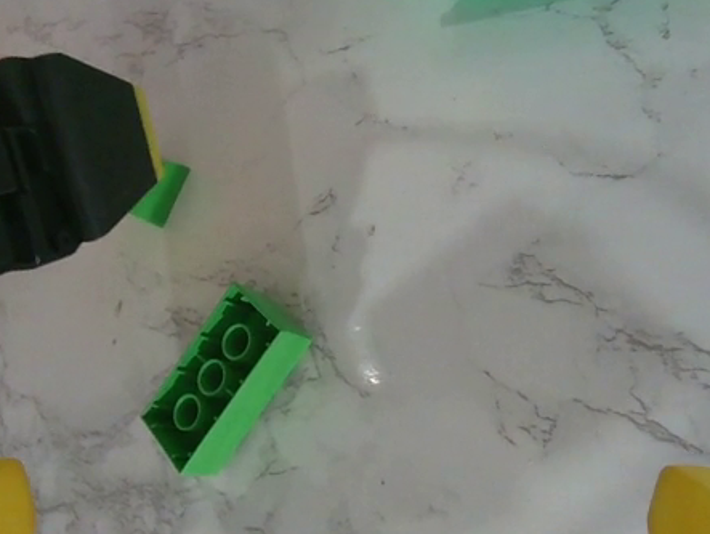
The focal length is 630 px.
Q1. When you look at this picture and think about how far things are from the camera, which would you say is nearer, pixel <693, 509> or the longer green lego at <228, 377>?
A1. Pixel <693, 509>.

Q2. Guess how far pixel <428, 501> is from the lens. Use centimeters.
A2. 19.7 cm.

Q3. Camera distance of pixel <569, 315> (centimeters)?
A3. 19.1 cm.

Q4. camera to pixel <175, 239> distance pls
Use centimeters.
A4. 28.8 cm.

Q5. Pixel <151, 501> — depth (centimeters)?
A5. 25.2 cm.

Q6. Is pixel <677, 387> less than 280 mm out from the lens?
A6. Yes.

